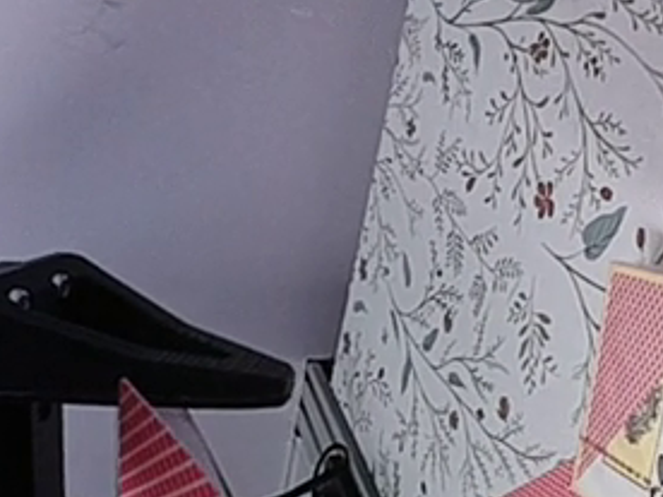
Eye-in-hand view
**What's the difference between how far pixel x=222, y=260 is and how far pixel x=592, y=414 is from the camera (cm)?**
39.2cm

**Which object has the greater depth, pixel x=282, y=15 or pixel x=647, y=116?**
Pixel x=282, y=15

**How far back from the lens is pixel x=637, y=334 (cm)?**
27.1cm

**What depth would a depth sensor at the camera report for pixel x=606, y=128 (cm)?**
33.2cm

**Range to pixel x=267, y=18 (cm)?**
60.9cm

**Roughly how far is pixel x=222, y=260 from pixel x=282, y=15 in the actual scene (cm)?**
20.9cm

